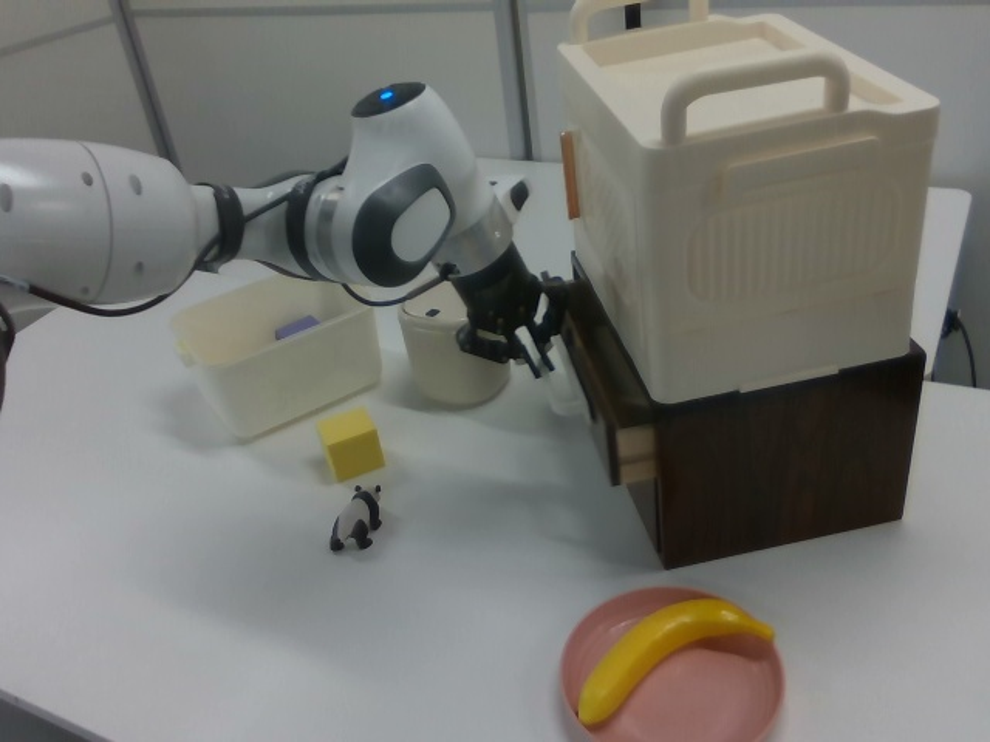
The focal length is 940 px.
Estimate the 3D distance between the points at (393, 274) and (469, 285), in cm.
13.2
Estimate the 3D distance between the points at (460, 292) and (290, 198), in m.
0.193
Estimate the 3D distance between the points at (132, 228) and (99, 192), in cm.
2.8
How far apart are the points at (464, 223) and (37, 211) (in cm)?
38.5
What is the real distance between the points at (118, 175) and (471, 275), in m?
0.381
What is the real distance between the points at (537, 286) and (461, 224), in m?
0.135
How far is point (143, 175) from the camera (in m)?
0.610
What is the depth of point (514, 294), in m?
0.924
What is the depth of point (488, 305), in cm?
92.4
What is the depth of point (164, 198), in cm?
61.6
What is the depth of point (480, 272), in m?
0.906
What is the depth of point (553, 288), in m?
0.970
